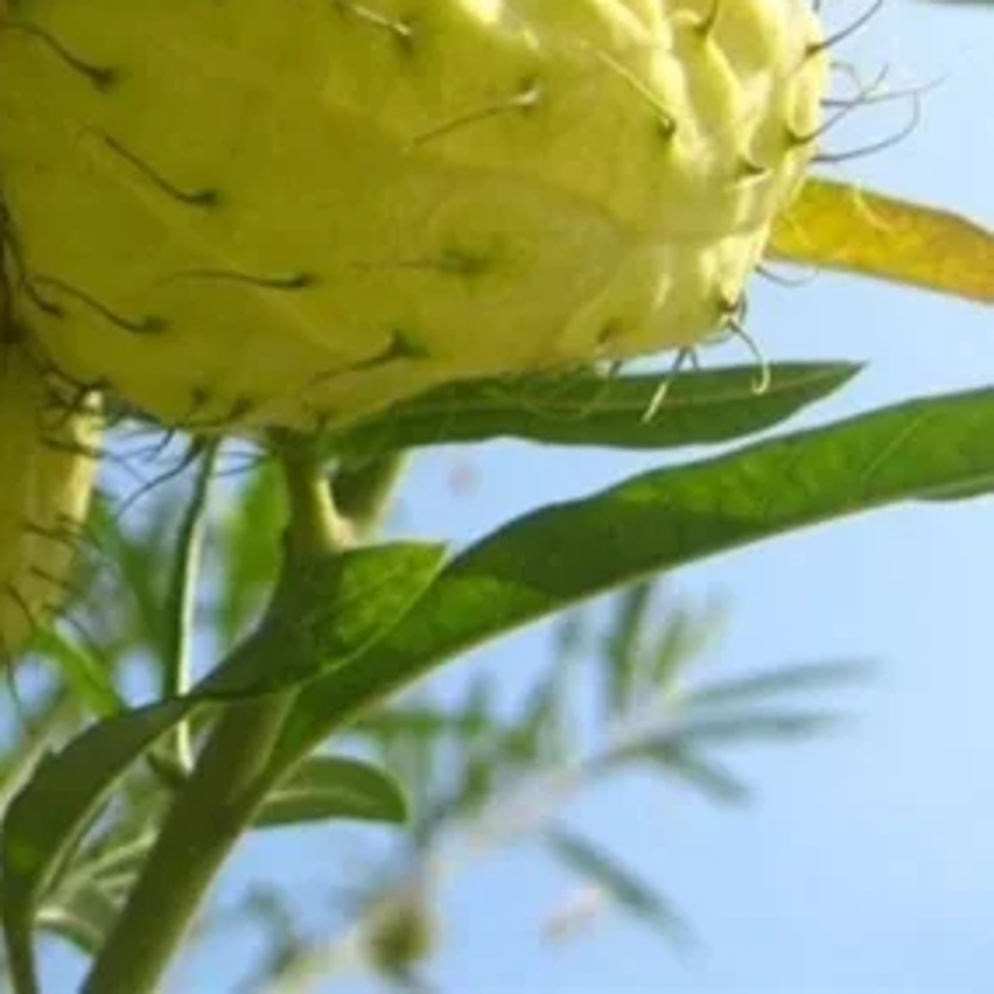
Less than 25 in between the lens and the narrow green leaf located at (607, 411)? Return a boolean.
true
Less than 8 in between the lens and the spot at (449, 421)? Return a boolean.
false
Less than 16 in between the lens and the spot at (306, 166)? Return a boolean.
true
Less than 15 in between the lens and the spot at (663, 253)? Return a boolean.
true
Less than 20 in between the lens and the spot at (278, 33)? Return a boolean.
true
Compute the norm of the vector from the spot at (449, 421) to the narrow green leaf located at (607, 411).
0.6 in
